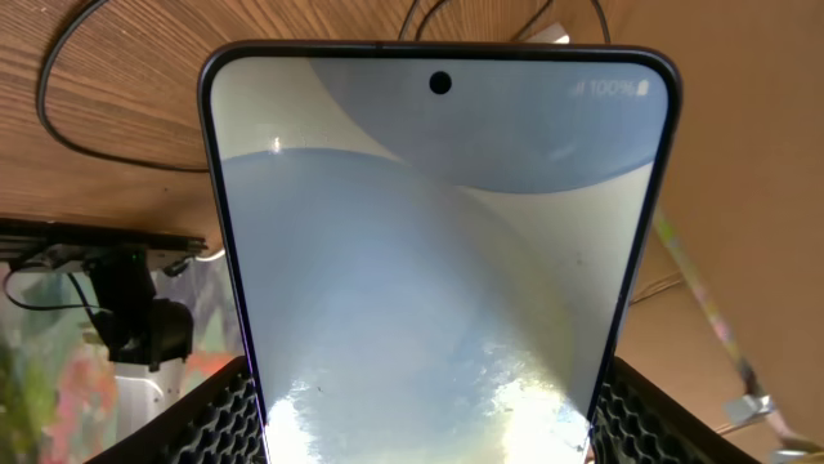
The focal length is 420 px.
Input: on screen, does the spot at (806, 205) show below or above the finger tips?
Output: The spot at (806, 205) appears above the finger tips in the photo.
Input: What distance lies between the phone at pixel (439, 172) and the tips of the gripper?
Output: It's 2.0 inches.
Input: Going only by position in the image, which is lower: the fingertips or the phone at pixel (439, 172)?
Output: In the image, the fingertips appear lower than the phone at pixel (439, 172).
